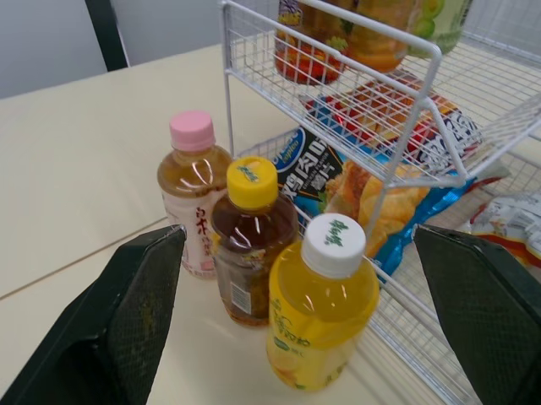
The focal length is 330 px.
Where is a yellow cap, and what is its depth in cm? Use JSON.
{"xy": [252, 176], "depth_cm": 19.1}
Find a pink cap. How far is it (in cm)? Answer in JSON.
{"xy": [192, 130], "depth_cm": 22.2}
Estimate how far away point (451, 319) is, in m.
0.082
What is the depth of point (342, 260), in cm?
15.0
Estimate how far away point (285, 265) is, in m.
0.185
